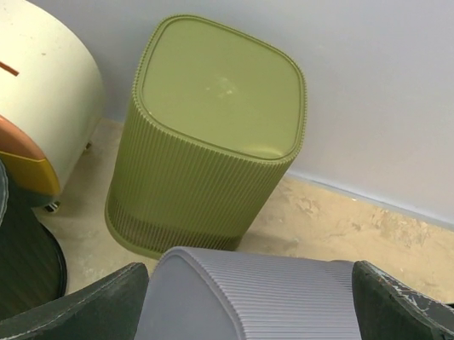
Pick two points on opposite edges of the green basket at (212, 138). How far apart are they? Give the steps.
Actual size: about 18.7 cm
Edges: (124, 125), (290, 163)
Size in the image = sqrt((290 - 124)^2 + (163 - 125)^2) = 170 px
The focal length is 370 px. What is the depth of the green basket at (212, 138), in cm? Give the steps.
Distance = focal length * actual size / size in the image = 370 * 18.7 / 170 = 40.7 cm
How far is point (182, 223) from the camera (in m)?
0.514
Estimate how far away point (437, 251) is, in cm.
87.3
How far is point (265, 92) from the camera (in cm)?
44.9
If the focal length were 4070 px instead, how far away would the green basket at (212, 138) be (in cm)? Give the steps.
Distance = focal length * actual size / size in the image = 4070 * 18.7 / 170 = 447.7 cm
